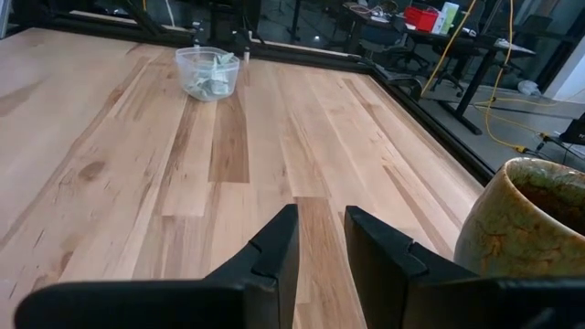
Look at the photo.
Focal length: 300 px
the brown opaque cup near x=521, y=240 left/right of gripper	Right
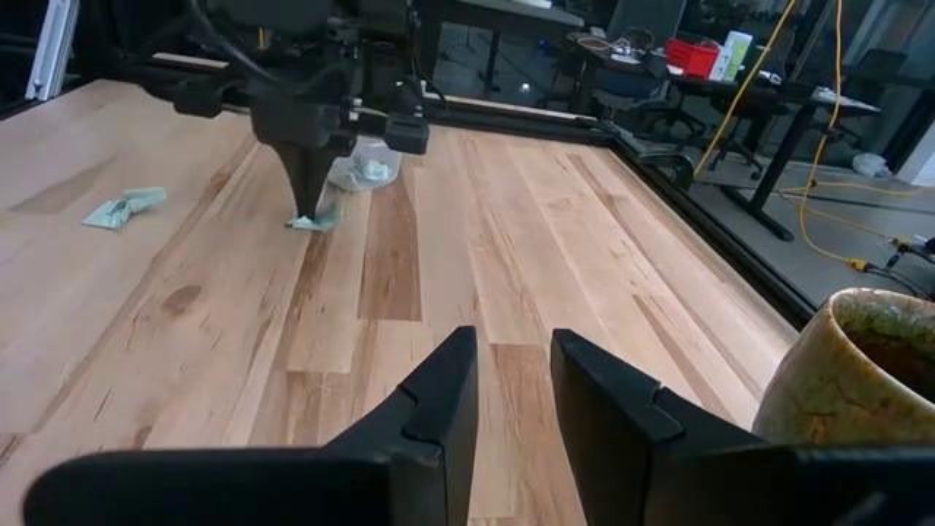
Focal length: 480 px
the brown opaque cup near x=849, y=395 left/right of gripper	Right
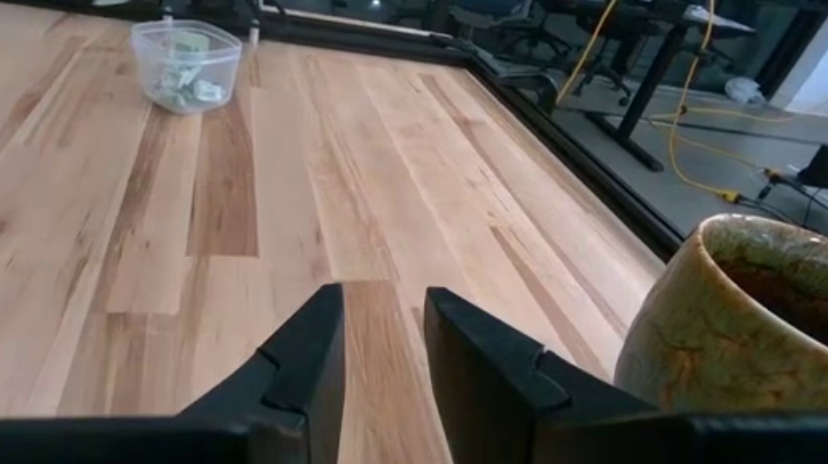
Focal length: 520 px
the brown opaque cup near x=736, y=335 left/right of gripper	Right
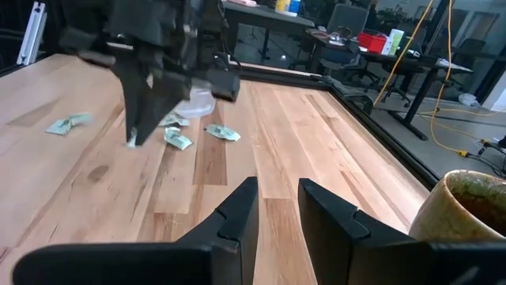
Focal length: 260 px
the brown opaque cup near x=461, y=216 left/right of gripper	Right
